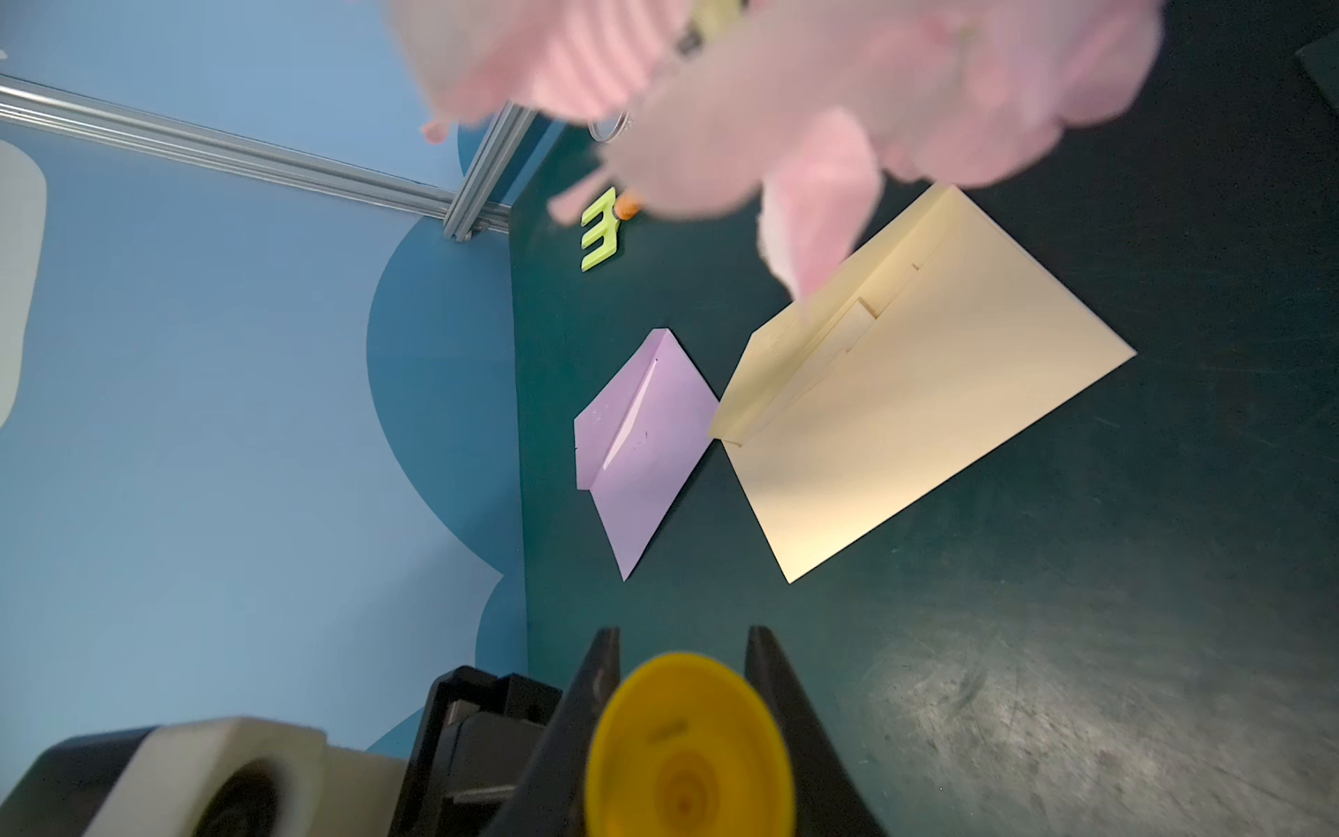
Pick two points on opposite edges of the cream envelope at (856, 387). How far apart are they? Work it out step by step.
Actual span ≈ 21.4 cm
Edges: (735, 469), (1040, 266)
Span in the image = √((1040 − 735)² + (469 − 266)²) = 366 px
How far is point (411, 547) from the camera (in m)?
0.637
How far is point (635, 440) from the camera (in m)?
0.468
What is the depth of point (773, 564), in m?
0.331
